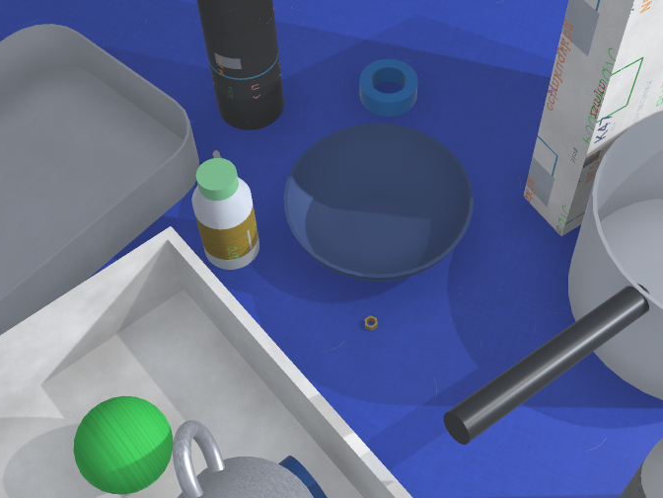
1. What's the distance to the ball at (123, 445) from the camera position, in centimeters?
62.8 centimetres
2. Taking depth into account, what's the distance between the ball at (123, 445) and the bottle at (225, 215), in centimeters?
18.6 centimetres
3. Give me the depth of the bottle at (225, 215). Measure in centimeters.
71.7 centimetres
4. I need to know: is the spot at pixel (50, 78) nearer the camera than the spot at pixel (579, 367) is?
nope
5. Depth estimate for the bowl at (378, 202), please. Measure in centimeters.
80.3 centimetres
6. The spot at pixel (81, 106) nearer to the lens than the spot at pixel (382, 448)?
nope
